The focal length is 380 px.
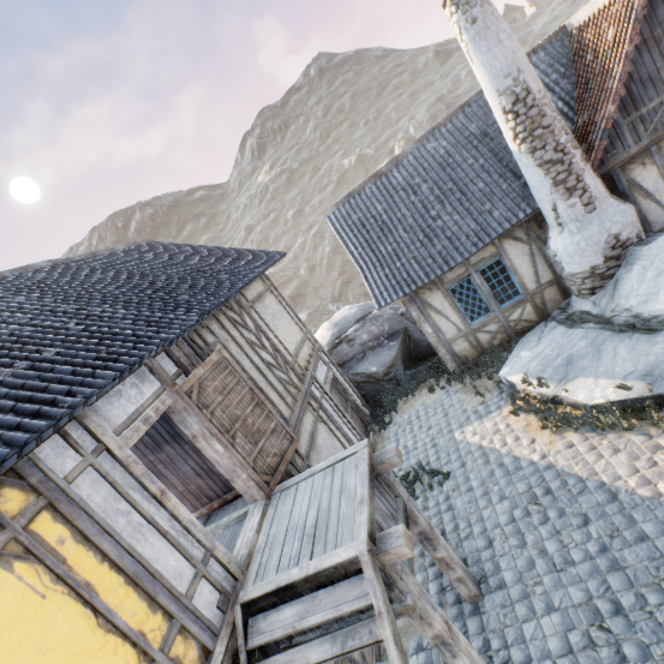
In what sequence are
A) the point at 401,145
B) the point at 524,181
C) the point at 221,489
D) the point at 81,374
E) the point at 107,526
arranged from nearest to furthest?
the point at 107,526 → the point at 81,374 → the point at 221,489 → the point at 524,181 → the point at 401,145

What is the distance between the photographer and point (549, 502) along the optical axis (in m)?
6.55

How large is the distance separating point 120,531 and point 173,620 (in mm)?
1017

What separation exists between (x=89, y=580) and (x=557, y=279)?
11.3 meters

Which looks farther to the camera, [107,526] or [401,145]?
[401,145]

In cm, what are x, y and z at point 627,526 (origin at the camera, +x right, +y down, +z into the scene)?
(413, 273, 558)

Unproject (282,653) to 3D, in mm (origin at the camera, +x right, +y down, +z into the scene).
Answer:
(-509, 3294, 3866)

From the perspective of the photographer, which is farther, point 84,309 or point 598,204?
point 598,204

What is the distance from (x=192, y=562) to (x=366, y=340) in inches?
388

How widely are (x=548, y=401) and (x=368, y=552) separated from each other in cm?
617

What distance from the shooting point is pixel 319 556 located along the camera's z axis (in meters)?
4.16

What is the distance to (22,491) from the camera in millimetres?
3206

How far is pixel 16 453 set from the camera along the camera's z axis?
2781 millimetres

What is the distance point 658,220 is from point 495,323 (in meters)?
4.09

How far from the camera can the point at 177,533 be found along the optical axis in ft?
14.0

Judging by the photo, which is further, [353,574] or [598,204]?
[598,204]

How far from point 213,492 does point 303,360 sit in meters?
4.25

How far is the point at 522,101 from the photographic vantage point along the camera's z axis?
8129mm

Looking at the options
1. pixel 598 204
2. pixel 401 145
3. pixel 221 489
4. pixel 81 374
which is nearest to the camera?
pixel 81 374

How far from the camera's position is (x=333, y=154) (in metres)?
77.6

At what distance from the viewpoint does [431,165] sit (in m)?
11.1

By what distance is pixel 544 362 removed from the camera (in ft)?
29.6

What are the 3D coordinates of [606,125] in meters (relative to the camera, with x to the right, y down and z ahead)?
(5.59, -4.22, 8.22)
